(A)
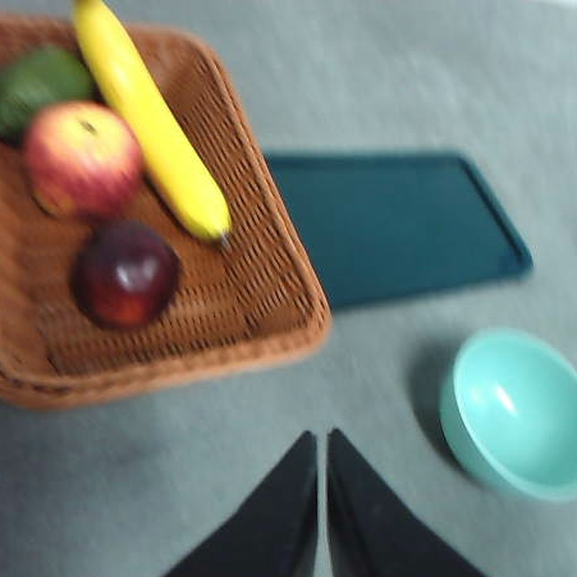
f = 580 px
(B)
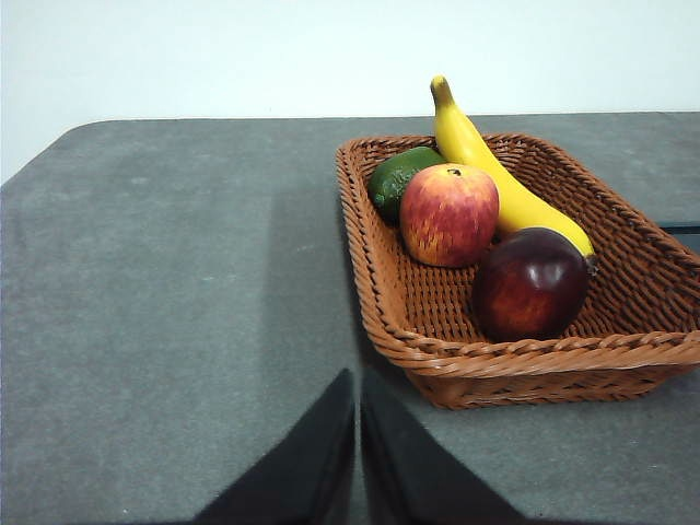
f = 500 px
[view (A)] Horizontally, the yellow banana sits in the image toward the left.
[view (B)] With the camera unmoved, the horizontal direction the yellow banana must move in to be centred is left.
